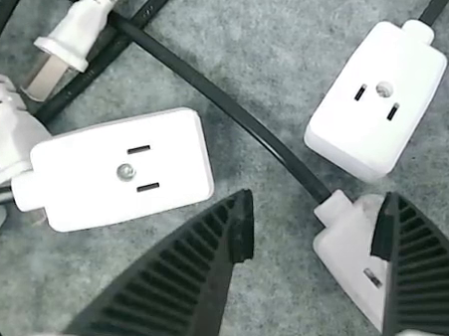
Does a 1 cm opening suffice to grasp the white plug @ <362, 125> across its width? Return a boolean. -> False
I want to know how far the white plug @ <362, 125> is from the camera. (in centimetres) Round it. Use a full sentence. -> The camera is separated from the white plug @ <362, 125> by 14 cm.
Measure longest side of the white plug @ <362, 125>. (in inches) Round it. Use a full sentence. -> The true length of the white plug @ <362, 125>, not its pixel size, is 2 in.
